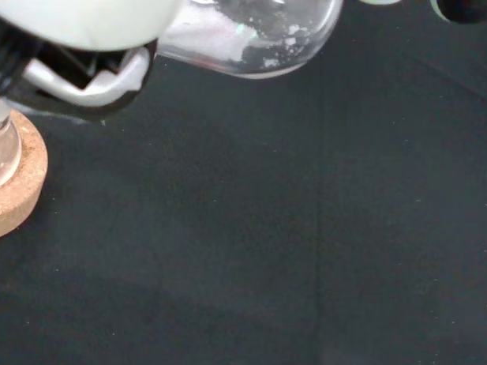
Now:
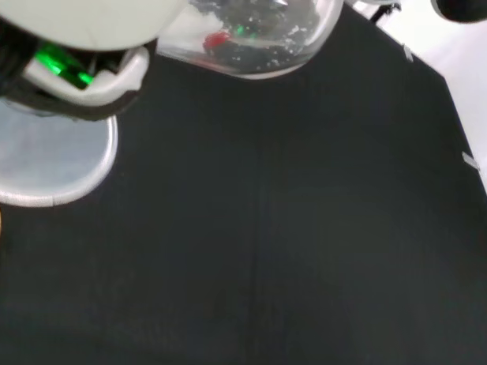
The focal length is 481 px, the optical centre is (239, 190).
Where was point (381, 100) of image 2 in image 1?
[457, 51]
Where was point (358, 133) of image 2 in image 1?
[433, 84]
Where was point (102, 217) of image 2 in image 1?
[155, 165]
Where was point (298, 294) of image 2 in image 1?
[372, 251]
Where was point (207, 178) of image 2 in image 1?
[266, 129]
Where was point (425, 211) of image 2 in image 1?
out of view
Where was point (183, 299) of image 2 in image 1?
[244, 251]
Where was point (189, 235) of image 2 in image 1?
[249, 186]
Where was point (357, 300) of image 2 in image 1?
[439, 260]
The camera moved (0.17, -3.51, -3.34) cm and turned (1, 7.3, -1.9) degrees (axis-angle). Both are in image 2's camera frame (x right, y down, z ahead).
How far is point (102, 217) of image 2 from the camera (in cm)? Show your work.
Same point in image 1: (155, 165)
Lens distortion: small
Corrected for the turn = (155, 165) rotated by (-1, -7.3, 1.9) degrees = (91, 169)
Parallax in y = 169 - 217 = -48 px
Pixels from centre = 169 - 190 = -21 px
Depth = (focal length * move down - pixels from centre * move ahead) / parallax = (481 * (-3.51) - (-21) * (-3.34)) / (-48) = (-1688.31 - 70.14) / (-48) = -1758.45 / (-48) = 36.6 cm
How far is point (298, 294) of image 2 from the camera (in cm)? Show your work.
Same point in image 1: (372, 251)
Lens distortion: small
Corrected for the turn = (372, 251) rotated by (-1, -7.3, 1.9) degrees = (306, 261)
Parallax in y = 261 - 294 = -33 px
Pixels from centre = 261 - 190 = 71 px
Depth = (focal length * move down - pixels from centre * move ahead) / parallax = (481 * (-3.51) - 71 * (-3.34)) / (-33) = (-1688.31 - (-237.14)) / (-33) = -1451.17 / (-33) = 44.0 cm
